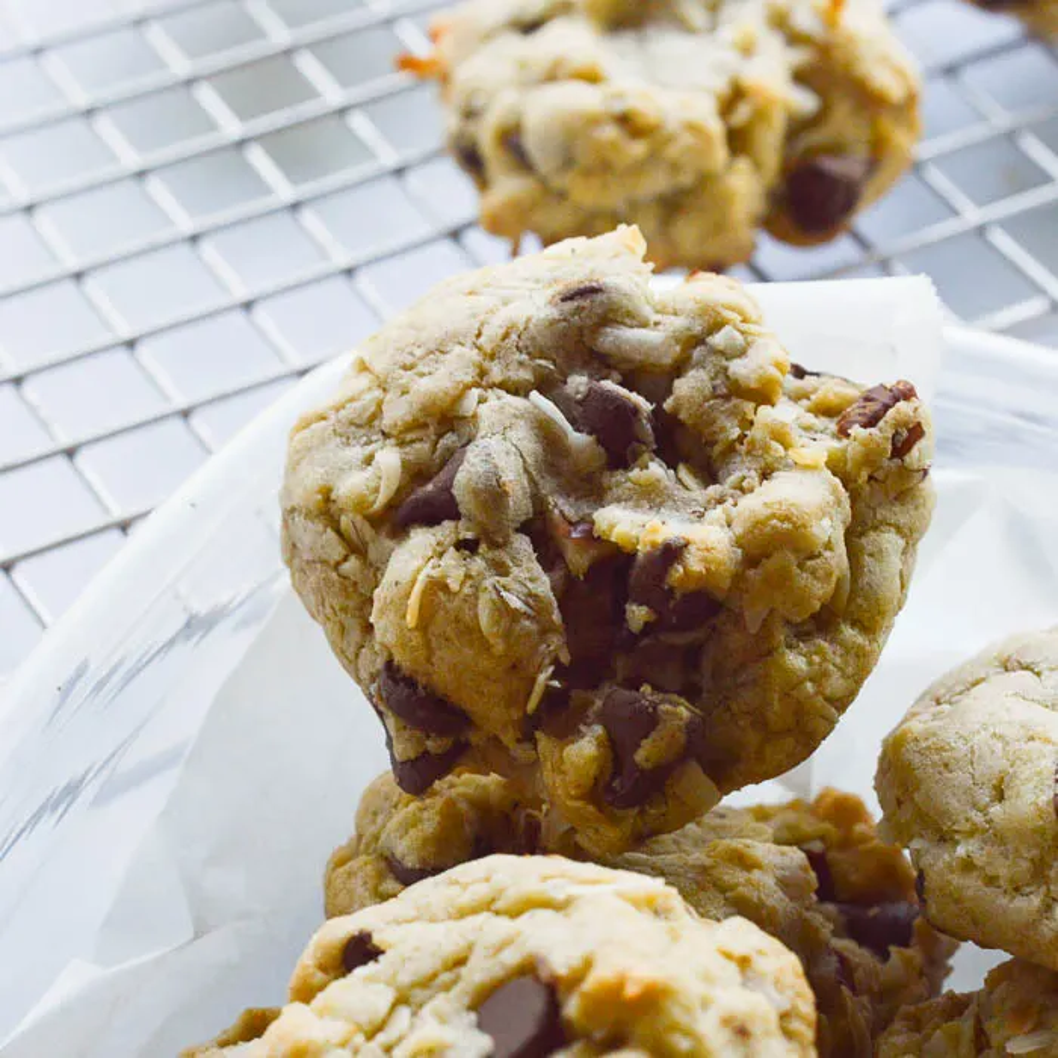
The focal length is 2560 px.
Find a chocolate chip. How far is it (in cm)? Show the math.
Position in the image: (626, 744)
Opposite edges: (634, 691), (637, 806)
Size in pixels = √((637 − 634)² + (806 − 691)²) = 115 px
Actual size ≈ 1.1 cm
Distance from the camera = focal length × actual size ÷ size in pixels = 2560 × 1.1 ÷ 115 = 24.5 cm
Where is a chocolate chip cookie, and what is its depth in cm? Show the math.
Position in the image: (605, 537)
Opposite edges: (283, 491), (909, 578)
Size in pixels = √((909 − 283)² + (578 − 491)²) = 632 px
Actual size ≈ 6.1 cm
Distance from the camera = focal length × actual size ÷ size in pixels = 2560 × 6.1 ÷ 632 = 24.7 cm
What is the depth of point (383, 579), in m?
0.249
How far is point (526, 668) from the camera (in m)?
0.245
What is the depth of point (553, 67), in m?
0.354
